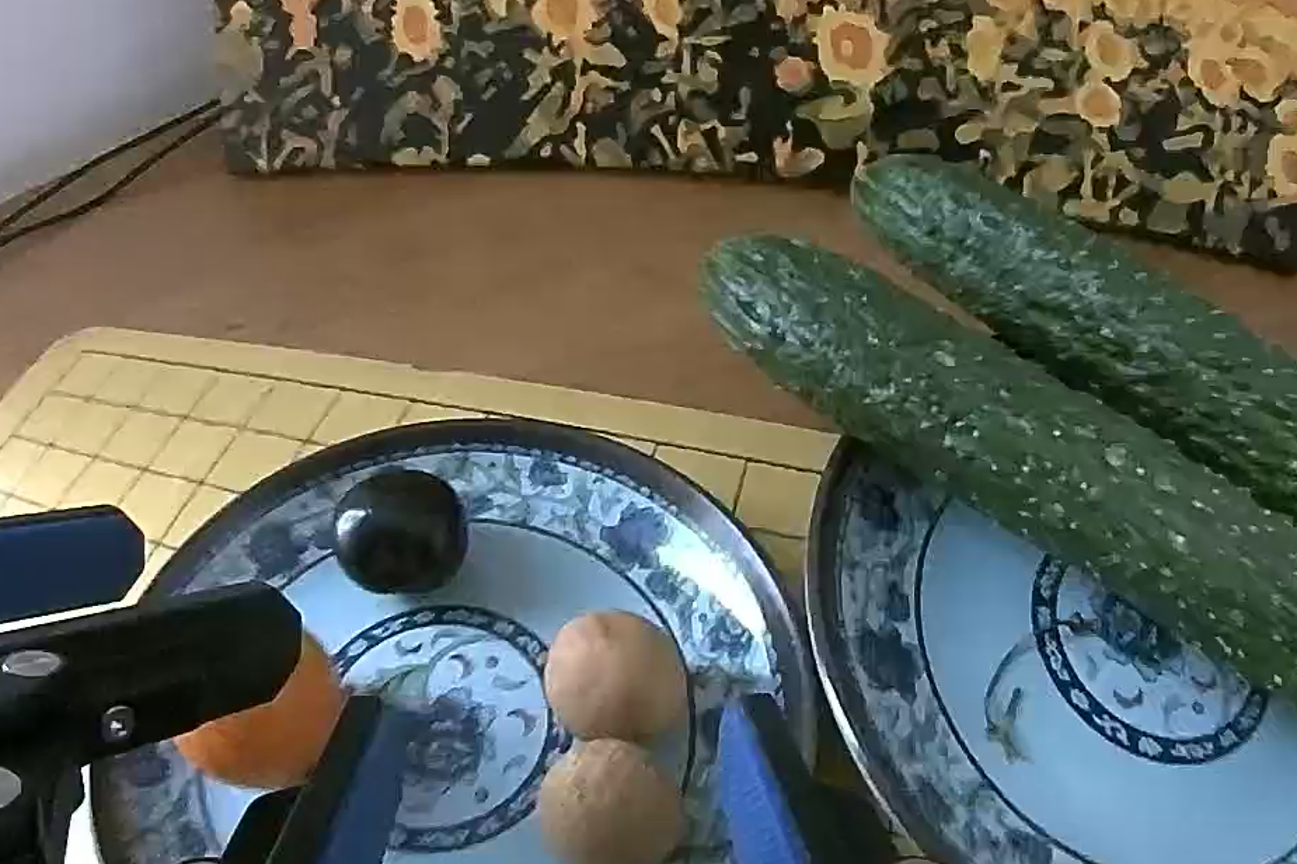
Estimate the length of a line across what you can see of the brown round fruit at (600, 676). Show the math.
Real size ~ 2.5 cm
Endpoints: (544, 676), (684, 676)
Apparent size = 684 - 544 = 140 px
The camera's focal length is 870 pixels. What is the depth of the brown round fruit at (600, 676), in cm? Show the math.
Distance from the camera = focal length * real size / apparent size = 870 * 2.5 / 140 = 15.5 cm
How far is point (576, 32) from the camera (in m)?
0.30
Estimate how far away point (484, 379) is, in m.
0.25
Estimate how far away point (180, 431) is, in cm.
24.4
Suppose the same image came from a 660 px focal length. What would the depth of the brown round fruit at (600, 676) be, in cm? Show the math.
Distance from the camera = focal length * real size / apparent size = 660 * 2.5 / 140 = 11.8 cm
